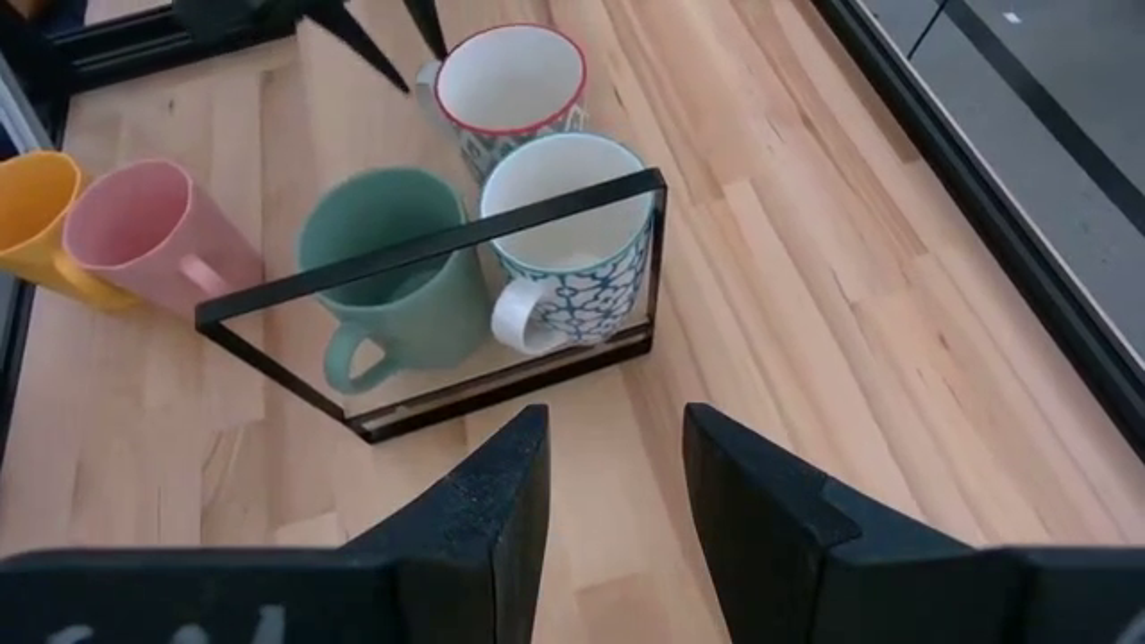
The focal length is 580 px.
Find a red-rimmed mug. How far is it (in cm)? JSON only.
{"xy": [503, 92], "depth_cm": 35.8}
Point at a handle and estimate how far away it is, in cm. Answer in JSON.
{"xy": [534, 340], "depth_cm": 29.2}
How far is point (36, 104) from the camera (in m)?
0.561
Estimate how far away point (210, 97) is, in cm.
56.0
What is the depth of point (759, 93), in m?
0.492
